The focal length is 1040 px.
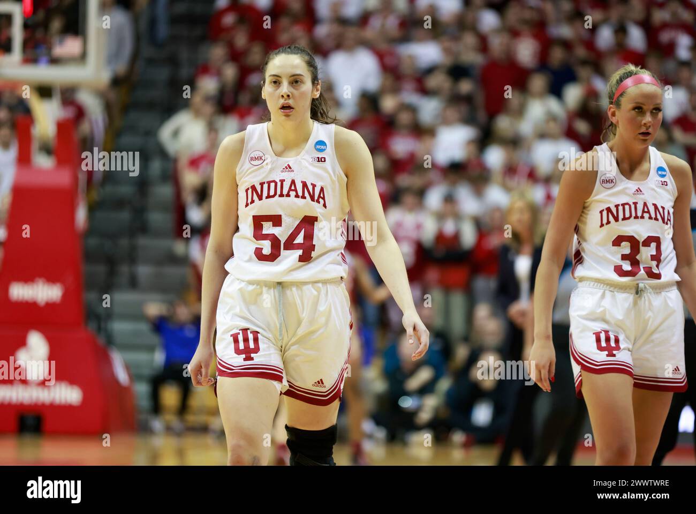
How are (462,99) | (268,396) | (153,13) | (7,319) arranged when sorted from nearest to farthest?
1. (268,396)
2. (7,319)
3. (462,99)
4. (153,13)

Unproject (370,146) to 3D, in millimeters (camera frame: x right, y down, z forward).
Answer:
(287, -1398, 13078)

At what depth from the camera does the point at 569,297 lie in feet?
22.3

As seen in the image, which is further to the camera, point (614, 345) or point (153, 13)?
point (153, 13)

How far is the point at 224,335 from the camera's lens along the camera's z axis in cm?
457

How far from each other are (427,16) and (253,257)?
10647 mm

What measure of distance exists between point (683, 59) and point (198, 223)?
23.9 feet

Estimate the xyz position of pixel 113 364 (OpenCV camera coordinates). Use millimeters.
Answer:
(-2435, 1113, 10781)

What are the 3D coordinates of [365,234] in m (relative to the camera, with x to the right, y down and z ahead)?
(0.08, -0.11, 4.89)

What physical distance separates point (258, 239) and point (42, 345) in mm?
6138

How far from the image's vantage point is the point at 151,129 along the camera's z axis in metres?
15.3

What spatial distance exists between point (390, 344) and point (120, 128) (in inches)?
250

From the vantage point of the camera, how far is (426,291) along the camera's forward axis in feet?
38.1

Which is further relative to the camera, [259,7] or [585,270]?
[259,7]

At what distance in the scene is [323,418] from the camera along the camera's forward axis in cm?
477

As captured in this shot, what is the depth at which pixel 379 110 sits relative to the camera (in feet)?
45.6

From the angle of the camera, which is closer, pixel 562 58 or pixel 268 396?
pixel 268 396

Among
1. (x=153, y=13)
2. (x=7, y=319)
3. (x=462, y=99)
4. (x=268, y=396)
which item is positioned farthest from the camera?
(x=153, y=13)

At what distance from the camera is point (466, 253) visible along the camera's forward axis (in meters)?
11.8

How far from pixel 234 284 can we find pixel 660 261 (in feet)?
6.48

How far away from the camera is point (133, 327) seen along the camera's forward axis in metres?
12.9

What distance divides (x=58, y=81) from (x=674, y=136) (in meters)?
7.64

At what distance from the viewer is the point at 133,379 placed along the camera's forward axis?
12.1 m
